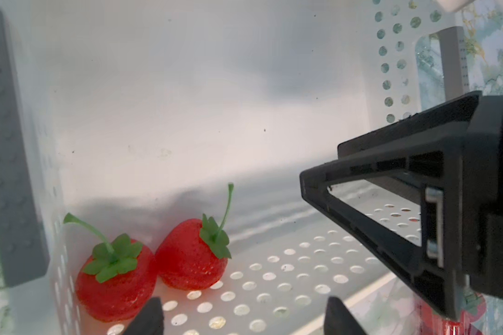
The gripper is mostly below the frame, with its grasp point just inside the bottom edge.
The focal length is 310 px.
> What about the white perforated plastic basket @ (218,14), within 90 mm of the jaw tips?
Nope
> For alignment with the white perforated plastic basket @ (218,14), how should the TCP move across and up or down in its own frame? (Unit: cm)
left by 1.3 / up by 6.2
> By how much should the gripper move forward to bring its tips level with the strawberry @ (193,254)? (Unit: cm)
7.4
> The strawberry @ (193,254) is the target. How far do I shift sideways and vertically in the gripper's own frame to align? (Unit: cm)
left by 2.5 / down by 5.3
